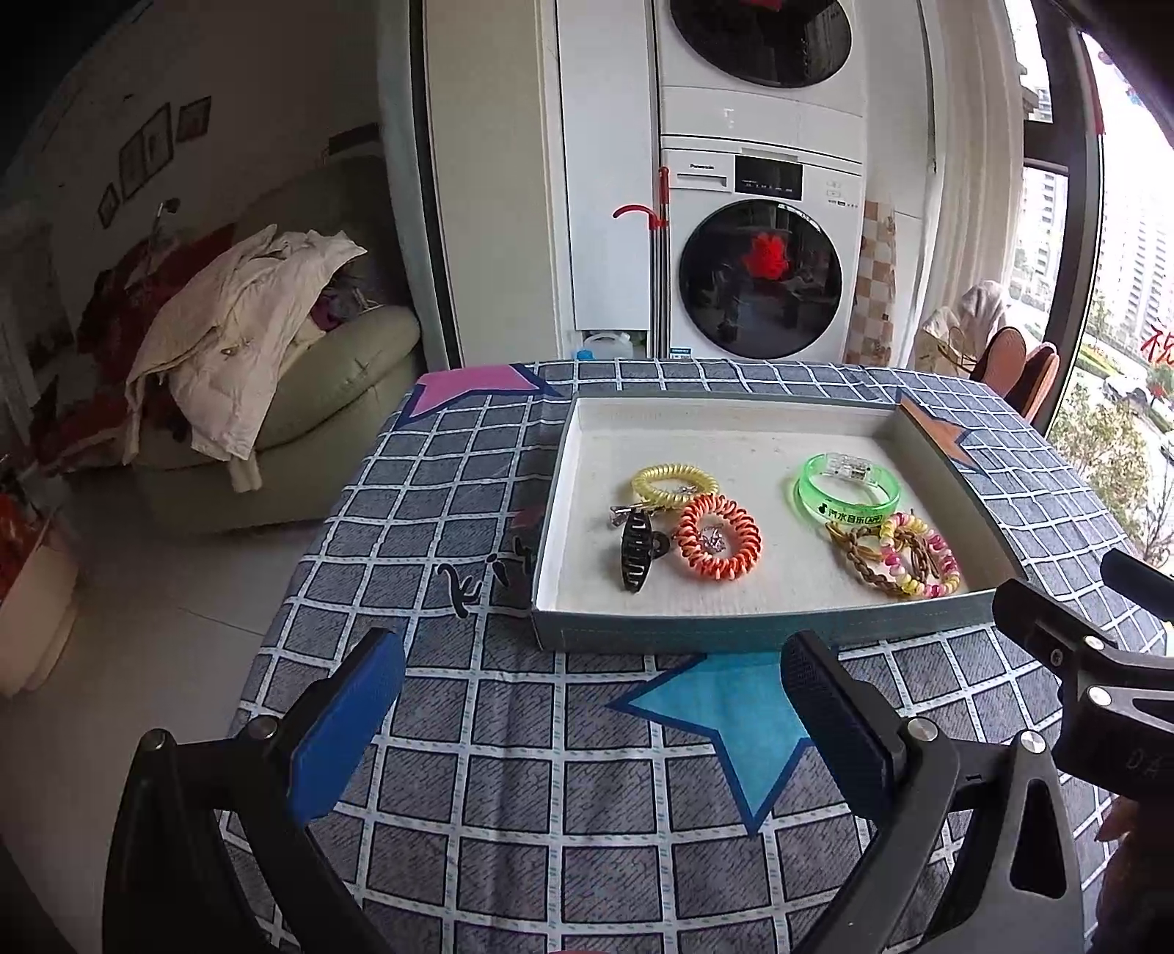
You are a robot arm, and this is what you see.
Would the washing machine at (764, 227) be cut away before the middle if you cropped the photo bit by bit from its right side? Yes
Which image half, left or right, should the arm drop a lid in so it is on the other side from the part of the washing machine at (764, 227)? Left
